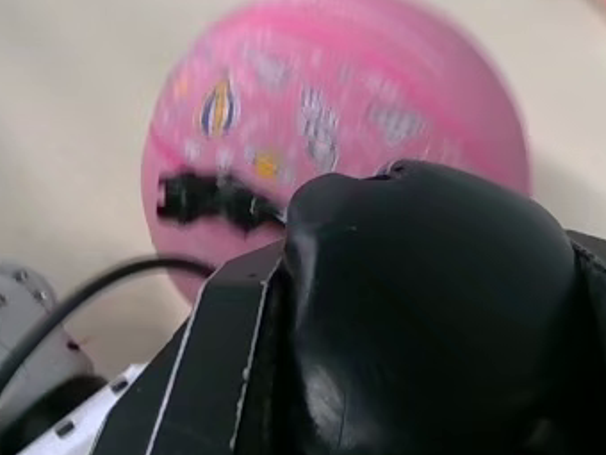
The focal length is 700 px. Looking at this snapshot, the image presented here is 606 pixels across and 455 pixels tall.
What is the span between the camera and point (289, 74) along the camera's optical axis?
26.6 cm

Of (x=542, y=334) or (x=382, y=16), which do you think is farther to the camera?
(x=382, y=16)

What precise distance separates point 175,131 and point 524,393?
234 millimetres

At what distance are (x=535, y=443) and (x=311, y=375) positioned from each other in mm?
24

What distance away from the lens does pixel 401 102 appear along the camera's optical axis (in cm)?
26.1

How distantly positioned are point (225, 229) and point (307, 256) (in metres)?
0.18

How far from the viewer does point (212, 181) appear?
250 millimetres

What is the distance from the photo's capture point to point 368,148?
257 mm

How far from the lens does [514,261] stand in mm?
76

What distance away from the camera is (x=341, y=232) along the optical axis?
0.08 meters

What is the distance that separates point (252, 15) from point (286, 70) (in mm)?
41

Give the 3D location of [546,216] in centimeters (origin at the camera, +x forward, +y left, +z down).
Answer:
(8.3, -3.0, -0.1)

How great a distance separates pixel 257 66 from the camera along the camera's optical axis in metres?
0.27

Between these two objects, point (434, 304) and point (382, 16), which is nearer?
point (434, 304)

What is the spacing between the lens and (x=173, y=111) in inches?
11.37

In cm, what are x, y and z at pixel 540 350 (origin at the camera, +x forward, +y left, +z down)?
(7.0, -2.5, 1.3)

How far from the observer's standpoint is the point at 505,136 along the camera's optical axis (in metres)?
0.28

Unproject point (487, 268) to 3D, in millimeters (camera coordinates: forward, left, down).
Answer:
(74, -20, 4)

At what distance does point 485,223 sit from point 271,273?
0.083 feet

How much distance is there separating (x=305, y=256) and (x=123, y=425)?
0.03 metres

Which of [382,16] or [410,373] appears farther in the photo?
[382,16]
